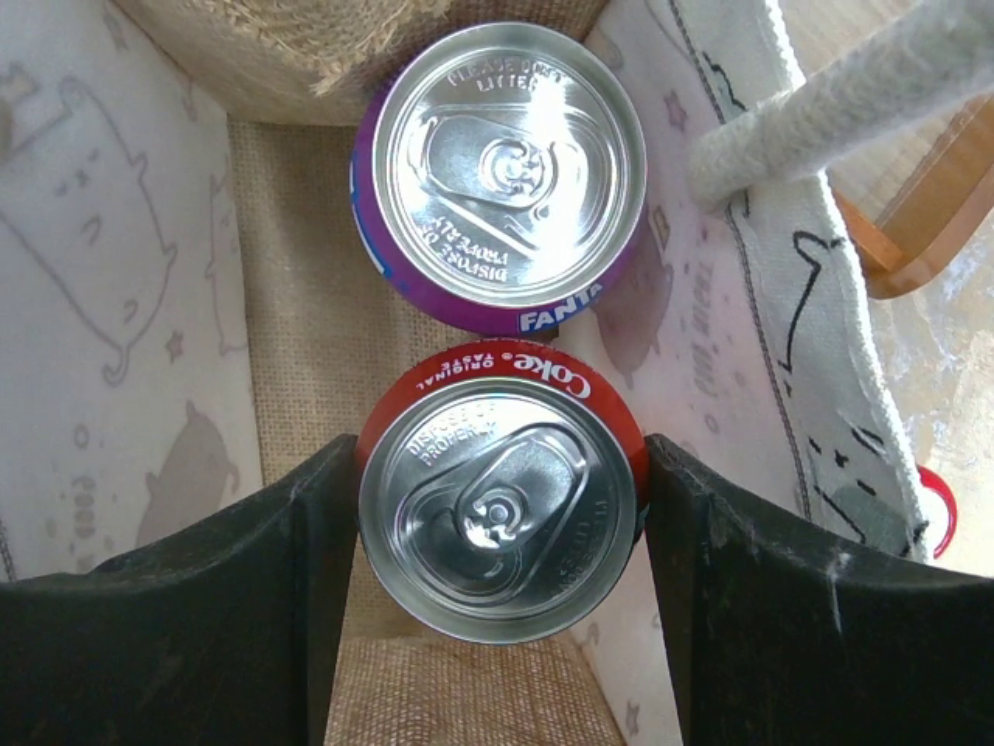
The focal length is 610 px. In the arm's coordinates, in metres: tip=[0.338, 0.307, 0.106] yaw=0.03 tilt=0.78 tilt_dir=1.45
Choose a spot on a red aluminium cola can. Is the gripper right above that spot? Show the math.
Red aluminium cola can: pixel (505, 459)
Where the gripper would land: (502, 446)
Offset right in the image ≈ -0.003 m
Offset up in the image ≈ 0.004 m
Image right, in the arm's axes = (cos(yaw), sin(yaw)) = (cos(0.03), sin(0.03)) = (1.000, 0.030)
Image up, in the arm's axes = (-sin(yaw), cos(yaw)) = (-0.030, 1.000)
Move = offset right × image right + offset up × image up = -0.003 × (1.000, 0.030) + 0.004 × (-0.030, 1.000) = (-0.003, 0.004) m
Target = tip + move = (0.338, 0.307) + (-0.003, 0.004) = (0.335, 0.311) m
Distance to move = √((-0.003)² + 0.004²) = 0.005 m
Lined up (within 0.02 m)? 0.005 < 0.02, so yes
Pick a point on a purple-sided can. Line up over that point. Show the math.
Purple-sided can: pixel (499, 159)
Where the gripper would land: (502, 446)
Offset right in the image ≈ -0.003 m
Offset up in the image ≈ 0.062 m
Image right, in the arm's axes = (cos(yaw), sin(yaw)) = (cos(0.03), sin(0.03)) = (1.000, 0.030)
Image up, in the arm's axes = (-sin(yaw), cos(yaw)) = (-0.030, 1.000)
Move = offset right × image right + offset up × image up = -0.003 × (1.000, 0.030) + 0.062 × (-0.030, 1.000) = (-0.005, 0.062) m
Target = tip + move = (0.338, 0.307) + (-0.005, 0.062) = (0.333, 0.369) m
Distance to move = √((-0.005)² + 0.062²) = 0.062 m
Lined up before the move (within 0.02 m)? 0.062 ≥ 0.02, so no
